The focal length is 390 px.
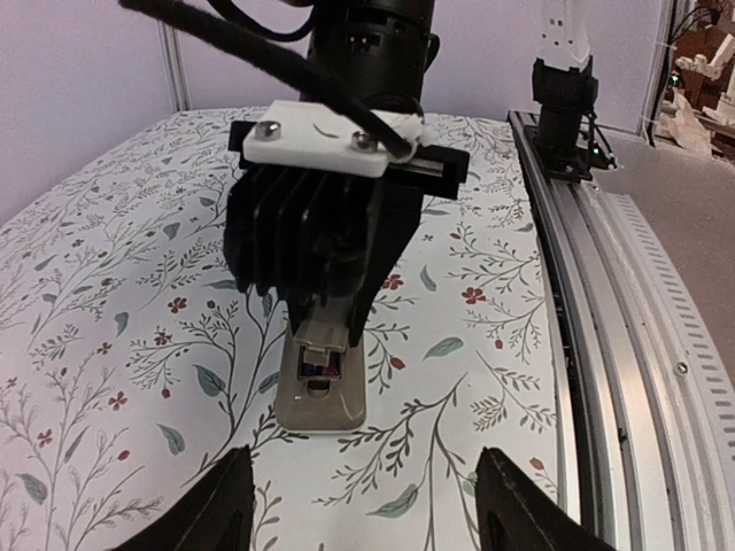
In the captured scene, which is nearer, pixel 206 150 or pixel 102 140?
pixel 206 150

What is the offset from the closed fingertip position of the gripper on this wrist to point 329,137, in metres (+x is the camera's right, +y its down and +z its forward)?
(-0.009, -0.086, 0.002)

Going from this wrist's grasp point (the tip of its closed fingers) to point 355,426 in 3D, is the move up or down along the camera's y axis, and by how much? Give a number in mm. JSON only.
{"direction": "down", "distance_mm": 30}

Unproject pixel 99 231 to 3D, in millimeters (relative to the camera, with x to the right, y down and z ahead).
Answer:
(-301, -44, 375)

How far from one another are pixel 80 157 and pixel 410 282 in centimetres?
64.5

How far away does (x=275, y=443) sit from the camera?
0.195 m

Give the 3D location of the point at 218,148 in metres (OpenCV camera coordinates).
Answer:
(-0.221, -0.185, 0.550)

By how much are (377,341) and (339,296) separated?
16.9 cm

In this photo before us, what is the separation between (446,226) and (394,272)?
0.085 m

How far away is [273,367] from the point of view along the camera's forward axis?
0.237 meters

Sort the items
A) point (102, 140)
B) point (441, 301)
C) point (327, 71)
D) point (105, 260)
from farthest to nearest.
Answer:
point (102, 140) > point (105, 260) > point (441, 301) > point (327, 71)

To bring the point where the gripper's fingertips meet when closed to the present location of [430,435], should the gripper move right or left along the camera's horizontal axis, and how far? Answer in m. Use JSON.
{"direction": "right", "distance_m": 0.036}

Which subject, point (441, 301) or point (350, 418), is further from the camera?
point (441, 301)

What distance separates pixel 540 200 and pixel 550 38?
204 millimetres

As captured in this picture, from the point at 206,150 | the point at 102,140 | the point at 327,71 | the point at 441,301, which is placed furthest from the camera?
the point at 102,140

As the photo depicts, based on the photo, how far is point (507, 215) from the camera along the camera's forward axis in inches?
14.79

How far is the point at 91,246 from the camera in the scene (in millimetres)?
353

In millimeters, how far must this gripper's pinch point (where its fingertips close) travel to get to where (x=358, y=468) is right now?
103

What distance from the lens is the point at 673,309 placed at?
26.0 cm

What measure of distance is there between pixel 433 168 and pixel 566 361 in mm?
177

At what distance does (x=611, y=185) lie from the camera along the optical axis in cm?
43.8

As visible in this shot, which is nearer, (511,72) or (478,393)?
(478,393)

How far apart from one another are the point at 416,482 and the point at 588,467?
0.337ft

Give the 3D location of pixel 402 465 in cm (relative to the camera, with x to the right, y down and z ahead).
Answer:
(2.0, 10.1, 18.5)

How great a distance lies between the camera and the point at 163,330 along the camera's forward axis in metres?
0.261

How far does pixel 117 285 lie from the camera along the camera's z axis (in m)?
0.301

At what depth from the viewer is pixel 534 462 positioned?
0.180m
